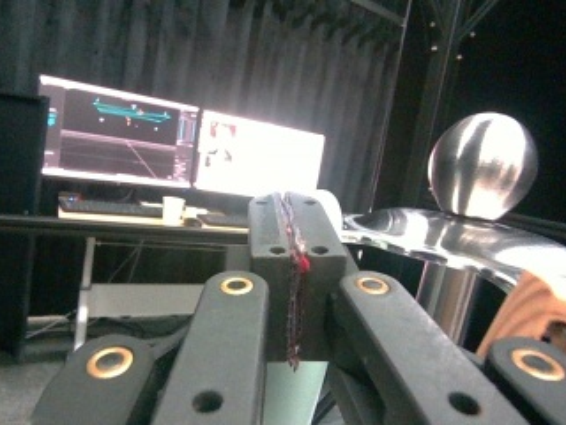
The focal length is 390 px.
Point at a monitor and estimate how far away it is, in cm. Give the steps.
Pixel: (119, 135)
Opposite edges: (48, 125), (192, 141)
Span in the image = √((192 - 48)² + (141 - 125)²) = 145 px
True span ≈ 54.1 cm
Distance from the camera = focal length · true span / span in the image = 390 · 54.1 / 145 = 145.5 cm
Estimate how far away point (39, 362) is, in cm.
166.7
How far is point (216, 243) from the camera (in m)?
1.159
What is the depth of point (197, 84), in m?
2.008
